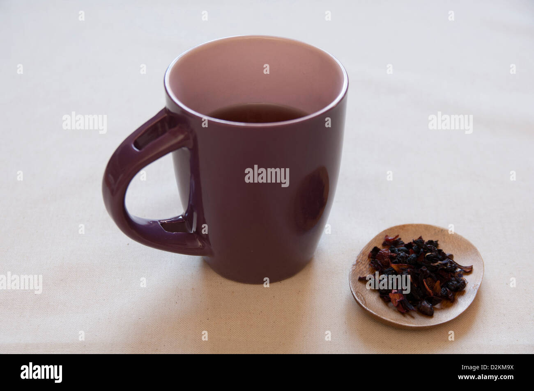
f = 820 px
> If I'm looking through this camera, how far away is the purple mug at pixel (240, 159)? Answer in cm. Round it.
Around 37 cm.
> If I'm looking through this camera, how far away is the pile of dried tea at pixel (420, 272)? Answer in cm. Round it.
Around 41 cm.
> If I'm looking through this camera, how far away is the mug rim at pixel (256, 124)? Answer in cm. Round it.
Around 36 cm.
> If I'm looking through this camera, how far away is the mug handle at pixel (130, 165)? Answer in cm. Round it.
Around 37 cm.
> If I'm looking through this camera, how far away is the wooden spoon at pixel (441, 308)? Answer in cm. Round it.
Around 41 cm.
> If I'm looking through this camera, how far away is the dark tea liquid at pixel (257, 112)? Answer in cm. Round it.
Around 43 cm.
